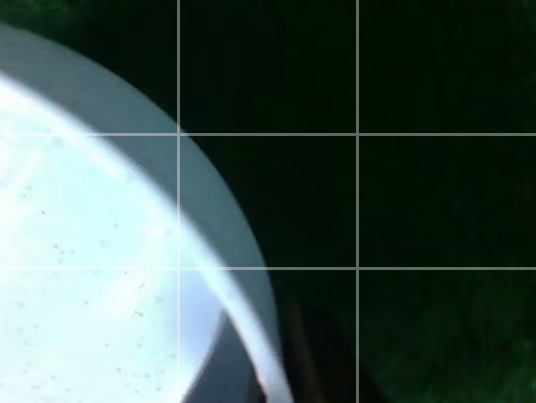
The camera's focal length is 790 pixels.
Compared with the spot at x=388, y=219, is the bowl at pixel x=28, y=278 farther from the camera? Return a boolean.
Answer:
False
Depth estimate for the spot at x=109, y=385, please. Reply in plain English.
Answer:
Close to 5.9 inches.
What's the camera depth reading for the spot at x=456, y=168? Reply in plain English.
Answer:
The depth is 7.1 inches.
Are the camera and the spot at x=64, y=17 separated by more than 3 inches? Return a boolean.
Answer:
True
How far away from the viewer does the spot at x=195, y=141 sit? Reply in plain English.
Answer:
The depth is 7.1 inches.
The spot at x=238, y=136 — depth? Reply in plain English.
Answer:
7.1 inches.
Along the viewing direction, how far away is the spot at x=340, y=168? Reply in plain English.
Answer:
It's 7.1 inches away.
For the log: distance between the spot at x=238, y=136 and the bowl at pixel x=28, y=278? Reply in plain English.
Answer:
Roughly 2.3 inches in a straight line.
